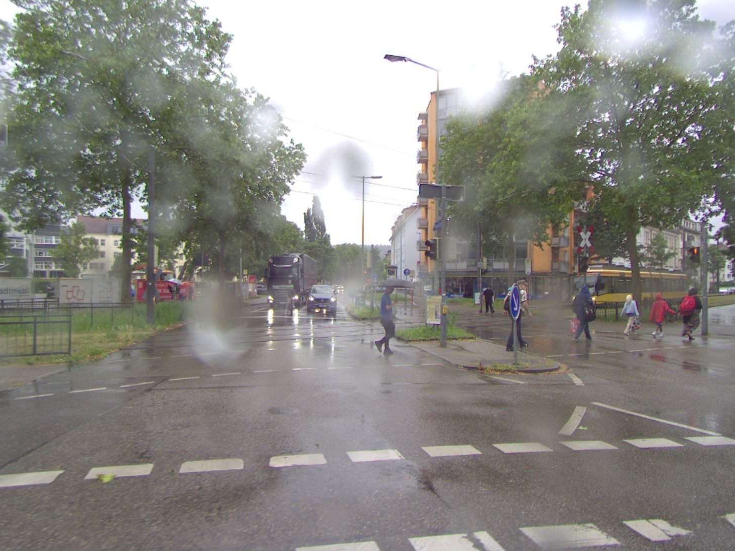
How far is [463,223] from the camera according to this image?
148ft

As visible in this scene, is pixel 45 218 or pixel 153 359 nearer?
pixel 153 359

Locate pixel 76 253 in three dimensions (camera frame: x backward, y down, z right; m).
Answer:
(-55.80, -2.53, -34.46)

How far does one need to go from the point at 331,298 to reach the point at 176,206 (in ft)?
42.3

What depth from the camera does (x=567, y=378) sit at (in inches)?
318

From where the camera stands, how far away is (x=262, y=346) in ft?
40.0

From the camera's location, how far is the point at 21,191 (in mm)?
23738

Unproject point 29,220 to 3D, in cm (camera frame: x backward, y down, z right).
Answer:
(-2225, -252, -1603)

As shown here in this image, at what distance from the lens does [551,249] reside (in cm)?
6048

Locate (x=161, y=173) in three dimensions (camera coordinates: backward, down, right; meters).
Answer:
(-23.50, -4.79, -10.08)

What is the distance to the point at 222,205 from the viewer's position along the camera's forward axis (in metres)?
30.9

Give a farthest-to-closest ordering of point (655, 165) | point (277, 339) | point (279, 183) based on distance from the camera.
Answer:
point (279, 183) → point (655, 165) → point (277, 339)

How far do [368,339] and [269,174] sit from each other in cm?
2731

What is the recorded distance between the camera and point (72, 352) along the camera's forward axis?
10652 mm

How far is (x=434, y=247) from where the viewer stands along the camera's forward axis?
16059 mm

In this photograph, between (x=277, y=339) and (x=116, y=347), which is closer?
(x=116, y=347)

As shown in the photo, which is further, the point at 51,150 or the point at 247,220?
the point at 247,220

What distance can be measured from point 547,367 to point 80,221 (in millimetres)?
57746

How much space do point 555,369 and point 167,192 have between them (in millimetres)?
22294

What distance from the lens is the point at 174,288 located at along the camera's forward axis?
108 ft

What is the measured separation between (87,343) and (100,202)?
17.3 meters

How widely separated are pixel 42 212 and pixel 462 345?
2240 centimetres

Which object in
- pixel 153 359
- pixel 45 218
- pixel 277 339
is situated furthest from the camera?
pixel 45 218
